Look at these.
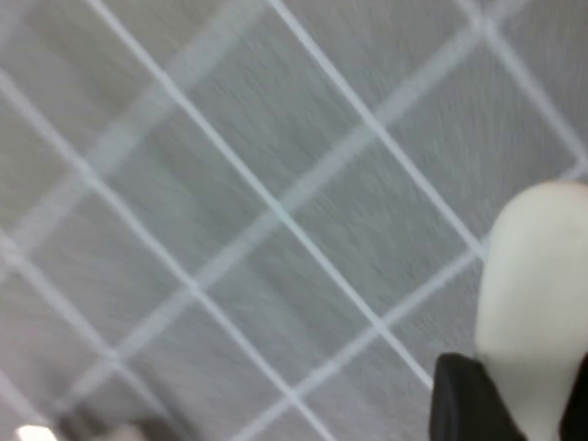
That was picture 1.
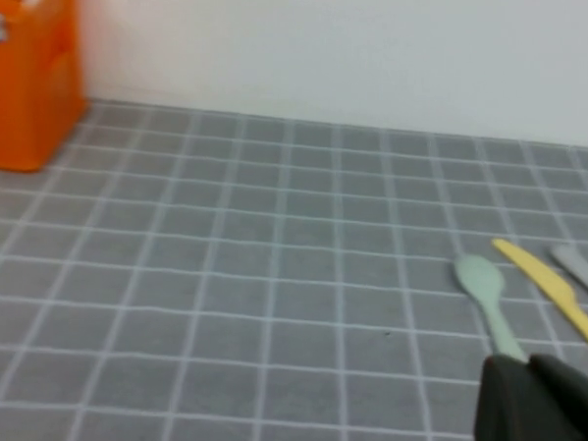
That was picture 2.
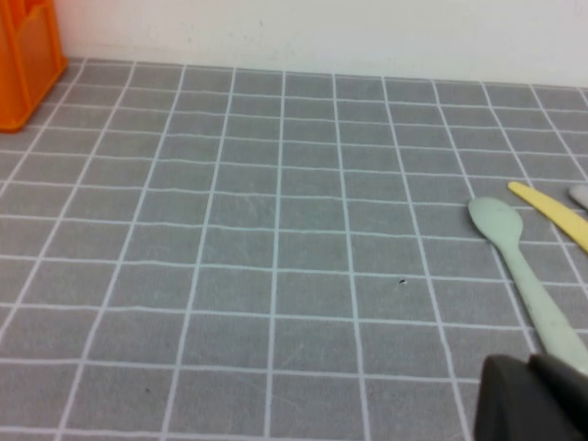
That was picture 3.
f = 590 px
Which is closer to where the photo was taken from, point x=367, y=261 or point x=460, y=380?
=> point x=460, y=380
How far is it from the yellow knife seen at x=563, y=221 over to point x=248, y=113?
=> ~27.1 centimeters
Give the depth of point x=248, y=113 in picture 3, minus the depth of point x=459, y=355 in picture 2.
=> 13.0 centimeters
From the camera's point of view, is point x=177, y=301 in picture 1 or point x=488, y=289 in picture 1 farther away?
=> point x=177, y=301 in picture 1
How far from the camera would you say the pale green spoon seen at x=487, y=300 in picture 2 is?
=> ~44.1 centimeters
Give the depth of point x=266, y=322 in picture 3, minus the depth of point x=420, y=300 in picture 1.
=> 15.2 centimeters
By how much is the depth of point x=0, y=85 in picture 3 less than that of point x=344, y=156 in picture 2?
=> 13.3 centimeters
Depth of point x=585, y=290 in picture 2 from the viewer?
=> ~46.9 centimeters
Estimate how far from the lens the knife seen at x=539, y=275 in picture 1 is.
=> ~11.1 centimeters
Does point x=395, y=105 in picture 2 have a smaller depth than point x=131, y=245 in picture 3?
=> nope
